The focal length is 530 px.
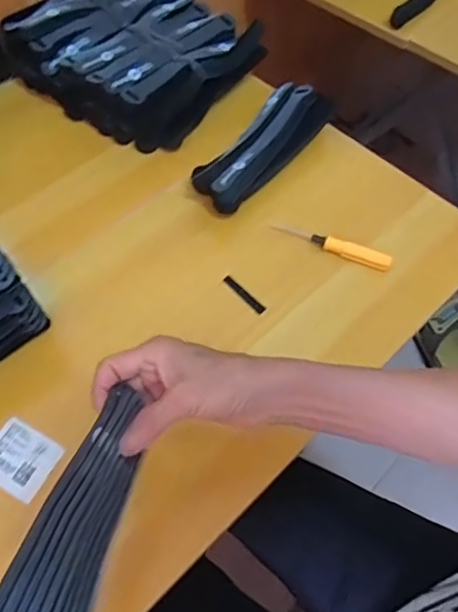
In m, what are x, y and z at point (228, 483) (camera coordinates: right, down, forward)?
(0.000, 0.169, 0.529)

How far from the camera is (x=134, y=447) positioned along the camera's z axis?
35.8 cm

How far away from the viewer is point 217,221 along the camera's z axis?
57.6 cm

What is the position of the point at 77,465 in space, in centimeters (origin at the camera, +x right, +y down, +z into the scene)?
(-9.2, 9.5, 33.1)

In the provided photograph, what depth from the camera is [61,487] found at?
12.68 inches

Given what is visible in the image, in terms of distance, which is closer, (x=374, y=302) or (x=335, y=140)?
(x=374, y=302)

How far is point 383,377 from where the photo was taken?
38.1 cm

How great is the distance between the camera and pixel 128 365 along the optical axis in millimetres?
367

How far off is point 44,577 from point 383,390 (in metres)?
0.24

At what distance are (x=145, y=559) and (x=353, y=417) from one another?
260mm

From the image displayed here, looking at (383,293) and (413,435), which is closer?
(413,435)

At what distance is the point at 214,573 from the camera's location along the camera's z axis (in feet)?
1.88

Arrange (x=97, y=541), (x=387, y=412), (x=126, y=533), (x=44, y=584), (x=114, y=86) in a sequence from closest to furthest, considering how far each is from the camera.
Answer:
(x=44, y=584) → (x=97, y=541) → (x=387, y=412) → (x=126, y=533) → (x=114, y=86)

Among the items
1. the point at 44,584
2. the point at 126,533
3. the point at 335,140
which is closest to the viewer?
the point at 44,584

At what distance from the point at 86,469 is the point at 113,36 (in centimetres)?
50.7

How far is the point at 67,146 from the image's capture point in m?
0.65

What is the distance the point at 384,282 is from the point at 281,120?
0.735 ft

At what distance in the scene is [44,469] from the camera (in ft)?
1.46

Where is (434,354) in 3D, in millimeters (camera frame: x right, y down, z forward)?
(389, 89, 1019)

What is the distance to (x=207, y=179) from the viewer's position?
555mm

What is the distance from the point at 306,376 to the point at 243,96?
1.372 ft

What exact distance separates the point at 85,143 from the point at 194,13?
8.49 inches

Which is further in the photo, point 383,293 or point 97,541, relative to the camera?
point 383,293
